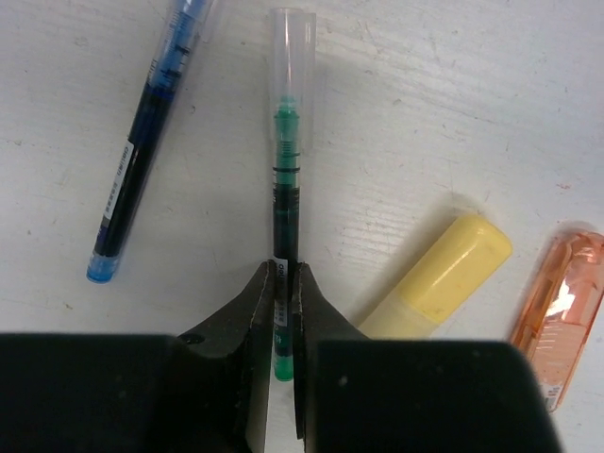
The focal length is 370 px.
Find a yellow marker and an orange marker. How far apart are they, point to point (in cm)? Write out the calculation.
Yellow marker: pixel (439, 278), depth: about 13.4 cm
Orange marker: pixel (557, 311), depth: about 14.7 cm
Gap across the image: about 5.5 cm
Depth gap = 14.7 - 13.4 = 1.3 cm
Straight-line distance = sqrt(gap across the image^2 + depth gap^2) = sqrt(5.5^2 + 1.3^2) = 5.7 cm
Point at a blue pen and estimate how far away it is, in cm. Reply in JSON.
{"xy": [142, 160], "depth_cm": 12.8}
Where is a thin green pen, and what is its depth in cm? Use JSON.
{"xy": [284, 203], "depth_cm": 13.3}
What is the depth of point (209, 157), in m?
0.135
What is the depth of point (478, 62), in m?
0.126
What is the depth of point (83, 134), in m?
0.131
